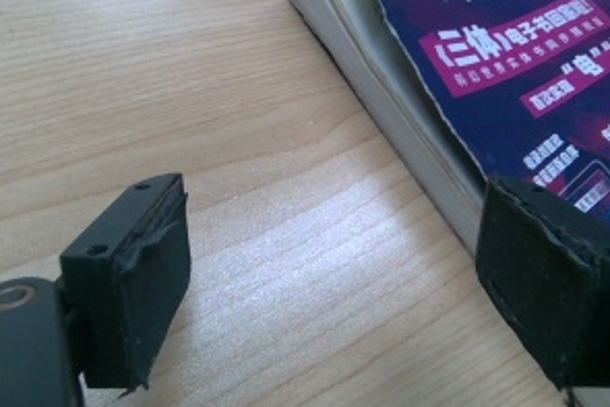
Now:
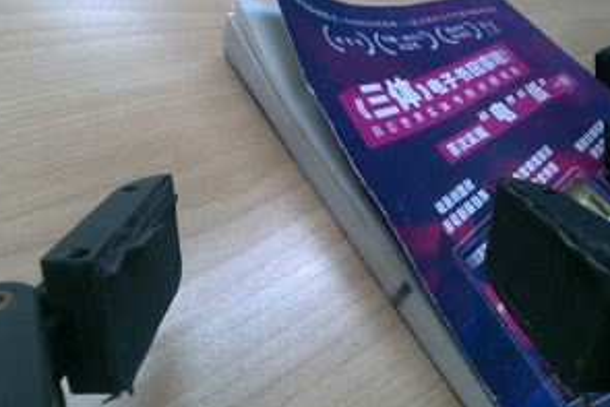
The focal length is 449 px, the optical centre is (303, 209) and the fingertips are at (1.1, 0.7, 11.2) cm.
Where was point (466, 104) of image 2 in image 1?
[548, 55]
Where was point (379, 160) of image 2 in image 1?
[464, 109]
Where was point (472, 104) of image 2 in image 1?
[554, 55]
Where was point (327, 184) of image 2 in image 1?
[407, 135]
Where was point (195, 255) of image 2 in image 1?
[270, 204]
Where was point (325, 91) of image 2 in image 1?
[407, 35]
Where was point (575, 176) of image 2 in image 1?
out of view
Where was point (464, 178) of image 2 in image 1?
[551, 133]
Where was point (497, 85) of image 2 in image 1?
[580, 36]
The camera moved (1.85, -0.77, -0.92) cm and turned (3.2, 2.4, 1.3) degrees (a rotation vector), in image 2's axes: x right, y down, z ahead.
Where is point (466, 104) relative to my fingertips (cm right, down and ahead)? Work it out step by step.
In image 1: (548, 55)
Lens distortion: small
Corrected for the turn = (548, 55) rotated by (-3.2, -2.4, -1.3) degrees = (517, 80)
Parallax in x = 517 − 466 = 51 px
Pixels from centre = 517 − 303 = 214 px
Depth = (focal length × move right − pixels from centre × move ahead) ÷ parallax = (449 × 1.85 − 214 × (-0.92)) ÷ 51 = (830.65 − (-196.88)) ÷ 51 = 1027.53 ÷ 51 = 20.1 cm
Right of the camera = (x − centre x) × depth ÷ focal length = (466 − 303) × 20.1 ÷ 449 = 7.3 cm
Down from the camera = (y − centre y) × depth ÷ focal length = (104 − 209) × 20.1 ÷ 449 = -4.7 cm
From the fingertips = (right, down, depth) − fingertips = (7.3, -4.7, 20.1) − (1.1, 0.7, 11.2) = (6.2, -5.4, 8.9) cm
Is that point where the fingertips would close? no
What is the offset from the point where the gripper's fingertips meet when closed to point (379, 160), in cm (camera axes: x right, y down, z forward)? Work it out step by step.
In image 1: (464, 109)
Lens distortion: small
Corrected for the turn = (464, 109) rotated by (-3.2, -2.4, -1.3) degrees = (439, 133)
Parallax in x = 439 − 379 = 60 px
Pixels from centre = 439 − 303 = 136 px
Depth = (focal length × move right − pixels from centre × move ahead) ÷ parallax = (449 × 1.85 − 136 × (-0.92)) ÷ 60 = (830.65 − (-125.12)) ÷ 60 = 955.77 ÷ 60 = 15.9 cm
Right of the camera = (x − centre x) × depth ÷ focal length = (379 − 303) × 15.9 ÷ 449 = 2.7 cm
Down from the camera = (y − centre y) × depth ÷ focal length = (160 − 209) × 15.9 ÷ 449 = -1.7 cm
From the fingertips = (right, down, depth) − fingertips = (2.7, -1.7, 15.9) − (1.1, 0.7, 11.2) = (1.6, -2.4, 4.7) cm
Is that point where the fingertips would close? no
